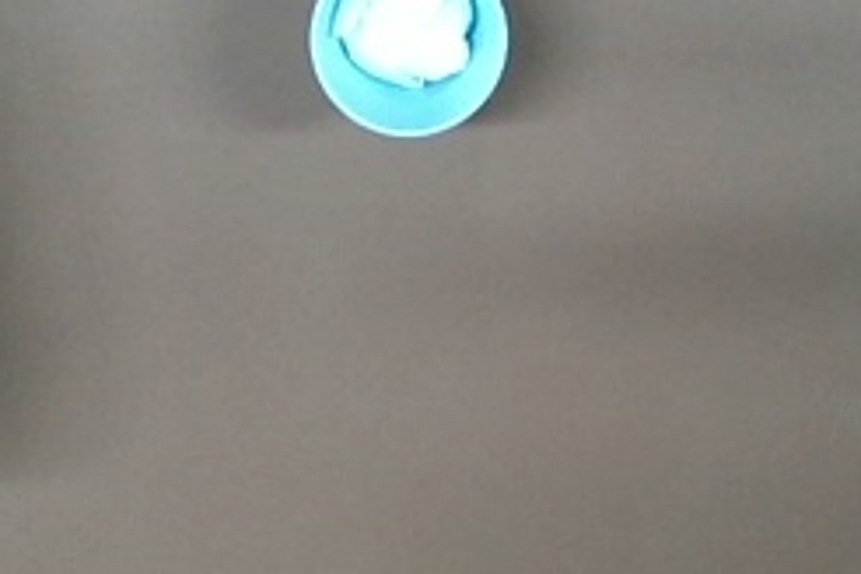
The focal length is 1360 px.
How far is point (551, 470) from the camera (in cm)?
65.8
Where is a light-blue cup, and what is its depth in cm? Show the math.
Pixel: (383, 110)
Endpoints: (309, 38), (509, 38)
Apparent span = 509 - 309 = 200 px
Physical span ≈ 8.3 cm
Depth = focal length · physical span / apparent span = 1360 · 8.3 / 200 = 56.4 cm
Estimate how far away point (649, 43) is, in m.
0.609
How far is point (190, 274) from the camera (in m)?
0.640
